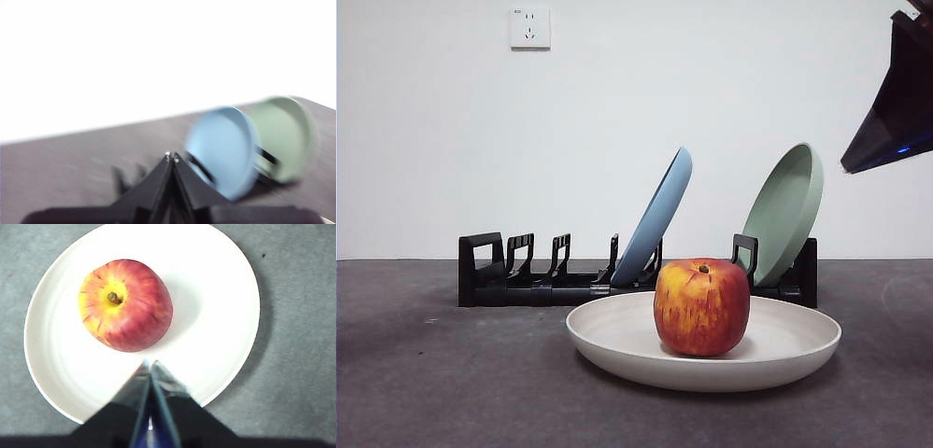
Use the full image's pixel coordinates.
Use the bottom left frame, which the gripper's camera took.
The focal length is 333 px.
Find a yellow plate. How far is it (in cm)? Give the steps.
Location: (219, 308)
Edges: (23, 330), (259, 298)
Size in the image = sqrt((259 - 23)^2 + (330 - 298)^2) = 238 px
Physical size: about 20.0 cm
Distance from the camera = focal length * physical size / size in the image = 333 * 20.0 / 238 = 28.0 cm
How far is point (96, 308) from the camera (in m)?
0.239
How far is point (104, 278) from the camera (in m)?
0.246
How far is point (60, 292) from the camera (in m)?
0.319
